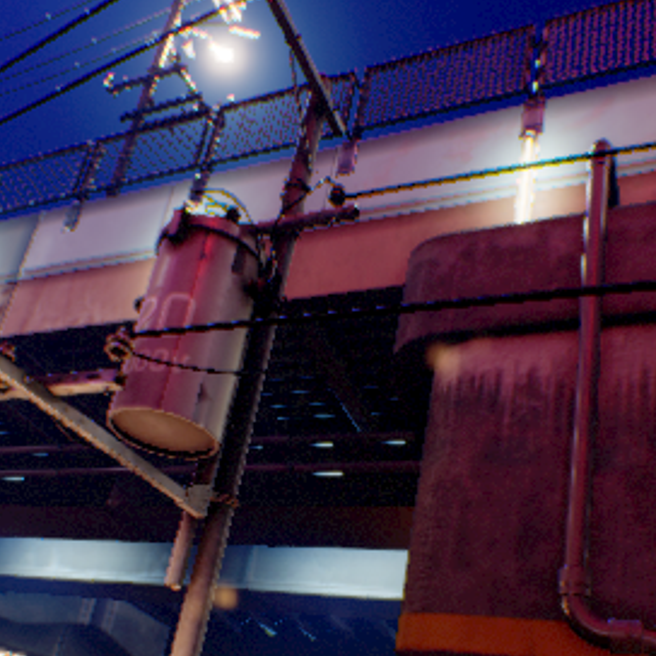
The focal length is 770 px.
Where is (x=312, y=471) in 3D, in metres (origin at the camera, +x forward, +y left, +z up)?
(12.50, 0.27, -2.39)

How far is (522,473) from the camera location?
6848 millimetres

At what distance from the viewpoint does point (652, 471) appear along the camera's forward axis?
21.0 ft

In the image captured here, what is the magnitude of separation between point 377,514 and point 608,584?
21.6 feet

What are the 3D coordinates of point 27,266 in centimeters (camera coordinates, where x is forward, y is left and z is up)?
(1336, 504, 93)

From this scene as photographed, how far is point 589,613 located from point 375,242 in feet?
19.2

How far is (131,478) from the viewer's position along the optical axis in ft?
47.5

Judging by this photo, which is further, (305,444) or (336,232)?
(305,444)

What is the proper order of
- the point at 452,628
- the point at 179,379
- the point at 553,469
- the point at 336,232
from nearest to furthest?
1. the point at 179,379
2. the point at 452,628
3. the point at 553,469
4. the point at 336,232

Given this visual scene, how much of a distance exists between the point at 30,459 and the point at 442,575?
11.9m

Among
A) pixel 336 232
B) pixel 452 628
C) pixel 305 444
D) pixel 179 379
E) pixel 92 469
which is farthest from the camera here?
pixel 92 469

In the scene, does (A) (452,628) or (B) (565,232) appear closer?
(A) (452,628)

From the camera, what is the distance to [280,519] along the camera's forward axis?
43.8 feet

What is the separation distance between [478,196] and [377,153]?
6.02 ft

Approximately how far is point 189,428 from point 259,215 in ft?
21.6

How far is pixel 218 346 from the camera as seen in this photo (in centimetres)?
549

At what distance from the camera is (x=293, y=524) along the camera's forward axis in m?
13.4

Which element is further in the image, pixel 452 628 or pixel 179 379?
pixel 452 628

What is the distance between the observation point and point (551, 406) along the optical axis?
713 centimetres

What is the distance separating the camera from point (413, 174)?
35.1 feet

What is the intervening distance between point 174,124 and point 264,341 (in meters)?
7.89

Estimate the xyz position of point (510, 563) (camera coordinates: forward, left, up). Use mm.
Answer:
(6398, -1568, -2027)

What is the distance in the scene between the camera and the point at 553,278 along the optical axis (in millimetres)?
7859
